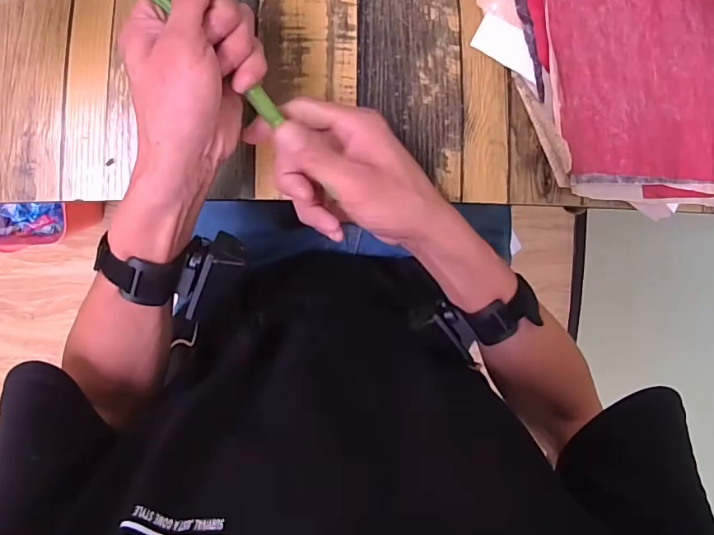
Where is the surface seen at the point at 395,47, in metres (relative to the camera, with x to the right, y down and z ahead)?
(0.034, -0.176, 0.381)

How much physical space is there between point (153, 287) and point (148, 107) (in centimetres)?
12.1

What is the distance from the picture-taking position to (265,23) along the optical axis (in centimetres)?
36.6

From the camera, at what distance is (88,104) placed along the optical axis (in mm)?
356

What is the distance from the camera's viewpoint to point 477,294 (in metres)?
0.373

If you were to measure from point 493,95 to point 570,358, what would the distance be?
8.90 inches

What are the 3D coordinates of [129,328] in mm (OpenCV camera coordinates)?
(-154, 43, 321)

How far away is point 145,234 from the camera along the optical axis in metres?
0.286

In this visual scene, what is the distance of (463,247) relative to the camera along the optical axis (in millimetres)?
345

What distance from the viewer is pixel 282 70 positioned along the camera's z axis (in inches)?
14.73

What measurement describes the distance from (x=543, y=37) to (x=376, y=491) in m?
0.369

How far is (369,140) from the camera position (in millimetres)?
314

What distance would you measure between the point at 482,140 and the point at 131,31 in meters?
0.282

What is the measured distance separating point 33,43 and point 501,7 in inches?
15.92

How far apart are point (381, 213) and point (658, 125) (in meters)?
0.305

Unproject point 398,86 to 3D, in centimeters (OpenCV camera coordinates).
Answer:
(3.5, -14.3, 38.7)

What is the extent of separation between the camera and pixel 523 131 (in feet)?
1.328

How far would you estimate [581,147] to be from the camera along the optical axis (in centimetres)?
40.2
